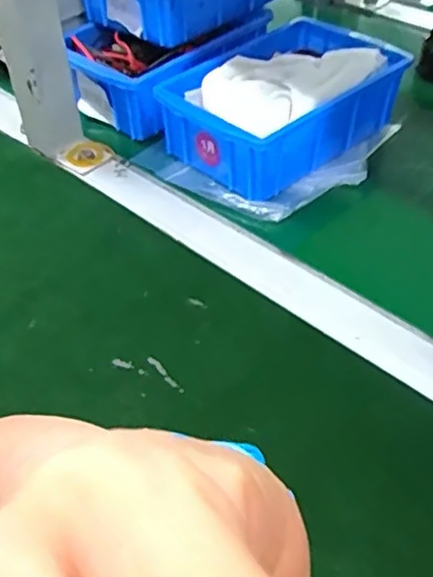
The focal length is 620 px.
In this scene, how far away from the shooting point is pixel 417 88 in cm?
70.1

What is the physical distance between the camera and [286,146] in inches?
20.09

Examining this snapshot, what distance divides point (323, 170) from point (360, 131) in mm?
58

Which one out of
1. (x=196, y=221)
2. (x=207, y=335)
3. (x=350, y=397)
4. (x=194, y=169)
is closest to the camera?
(x=350, y=397)

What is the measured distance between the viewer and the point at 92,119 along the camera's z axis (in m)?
0.638

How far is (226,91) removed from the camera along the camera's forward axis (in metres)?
0.567

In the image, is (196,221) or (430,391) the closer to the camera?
(430,391)

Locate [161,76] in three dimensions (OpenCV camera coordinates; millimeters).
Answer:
(-50, -184, 567)

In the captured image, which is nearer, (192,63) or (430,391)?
(430,391)

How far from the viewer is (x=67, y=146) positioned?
0.597 m

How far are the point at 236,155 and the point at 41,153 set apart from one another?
7.77 inches

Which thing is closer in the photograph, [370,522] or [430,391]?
[370,522]

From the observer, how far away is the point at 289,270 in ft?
1.588

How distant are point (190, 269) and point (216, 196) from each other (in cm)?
10.0

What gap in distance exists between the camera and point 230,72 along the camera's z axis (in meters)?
0.578

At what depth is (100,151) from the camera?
59.3cm

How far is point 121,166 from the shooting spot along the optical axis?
23.08 inches

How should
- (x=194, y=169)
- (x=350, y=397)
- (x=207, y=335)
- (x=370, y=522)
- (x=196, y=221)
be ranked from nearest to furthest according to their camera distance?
(x=370, y=522), (x=350, y=397), (x=207, y=335), (x=196, y=221), (x=194, y=169)

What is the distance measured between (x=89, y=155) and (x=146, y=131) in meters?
0.061

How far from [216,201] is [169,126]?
0.082 m

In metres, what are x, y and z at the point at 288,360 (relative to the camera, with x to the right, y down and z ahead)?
(0.047, 0.049, 0.408)

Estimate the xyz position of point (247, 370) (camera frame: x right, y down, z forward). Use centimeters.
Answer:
(2.1, 5.5, 41.3)

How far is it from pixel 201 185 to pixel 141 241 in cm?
8.7
